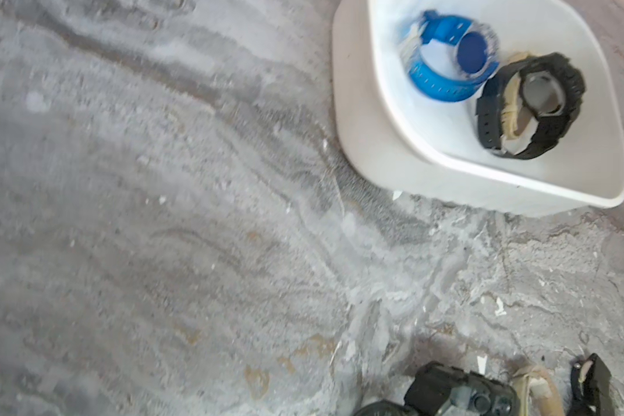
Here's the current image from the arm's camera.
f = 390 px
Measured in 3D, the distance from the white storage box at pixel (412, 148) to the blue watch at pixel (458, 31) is 6.4 inches.
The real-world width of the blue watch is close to 2.8 inches.
